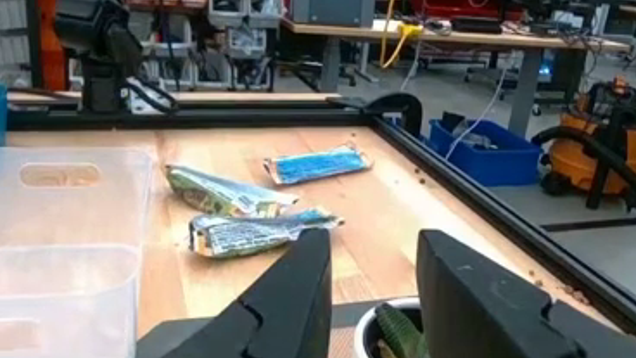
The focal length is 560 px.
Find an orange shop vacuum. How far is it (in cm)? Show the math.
Pixel: (604, 135)
Edge pixels: (590, 88), (602, 196)
Span in the image = sqrt((602 - 590)^2 + (196 - 88)^2) = 109 px
True span ≈ 53.0 cm
Distance = focal length * true span / span in the image = 560 * 53.0 / 109 = 272.3 cm
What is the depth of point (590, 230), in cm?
249.7
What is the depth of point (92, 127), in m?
0.703
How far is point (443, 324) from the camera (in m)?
0.089
